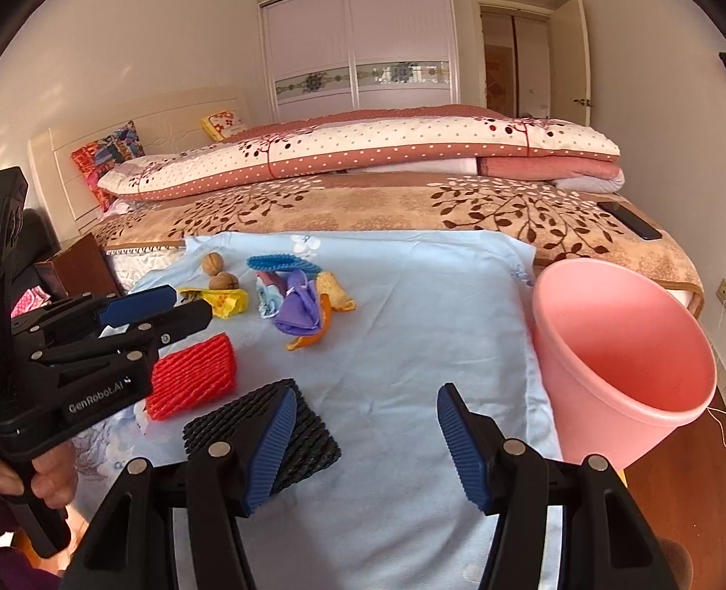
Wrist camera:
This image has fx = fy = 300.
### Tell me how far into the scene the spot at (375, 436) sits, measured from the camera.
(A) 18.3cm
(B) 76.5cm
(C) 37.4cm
A

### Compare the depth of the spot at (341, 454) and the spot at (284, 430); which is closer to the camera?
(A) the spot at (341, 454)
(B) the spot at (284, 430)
B

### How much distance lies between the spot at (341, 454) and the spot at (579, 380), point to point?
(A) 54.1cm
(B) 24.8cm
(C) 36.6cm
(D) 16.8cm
D

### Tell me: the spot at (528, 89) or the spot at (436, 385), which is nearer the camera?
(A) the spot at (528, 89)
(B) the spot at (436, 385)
B

